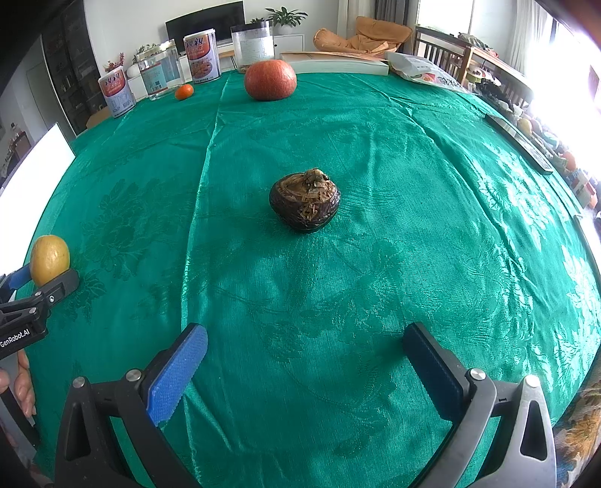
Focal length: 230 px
Q: In this picture, how far from the camera is the small tangerine @ (184, 92)?
A: 281 millimeters.
Q: The point at (445, 351) and the orange-red pumpkin-like fruit @ (269, 79): which is further from the camera?
A: The orange-red pumpkin-like fruit @ (269, 79).
Q: Which of the two, the book @ (338, 62) or the dark brown withered fruit @ (305, 199), is further from the camera?
A: The book.
